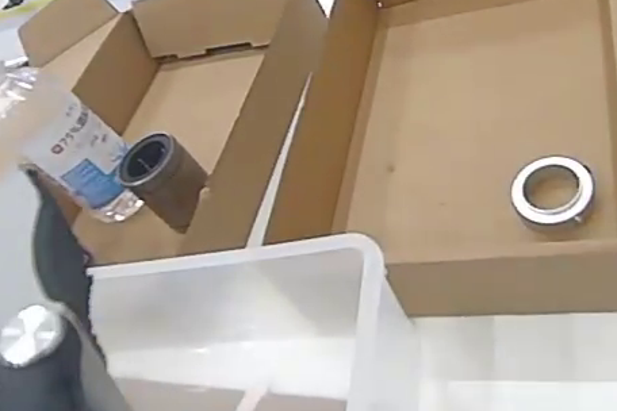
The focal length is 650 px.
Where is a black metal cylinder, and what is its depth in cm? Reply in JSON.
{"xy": [160, 171], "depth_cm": 47.1}
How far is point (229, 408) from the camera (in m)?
0.40
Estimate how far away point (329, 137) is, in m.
0.49
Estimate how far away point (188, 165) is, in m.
0.49
